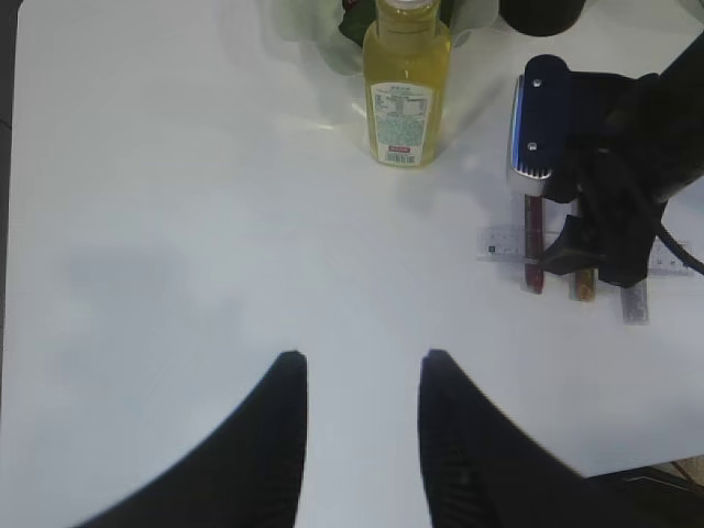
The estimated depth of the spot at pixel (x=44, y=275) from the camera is 481 millimeters.
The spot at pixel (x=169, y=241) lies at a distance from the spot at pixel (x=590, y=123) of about 351 millimeters.
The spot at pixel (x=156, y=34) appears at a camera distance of 561 millimeters.
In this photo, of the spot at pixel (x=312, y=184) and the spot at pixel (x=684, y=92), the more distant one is the spot at pixel (x=312, y=184).
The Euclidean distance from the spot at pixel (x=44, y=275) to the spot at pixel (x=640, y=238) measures 470 millimeters.
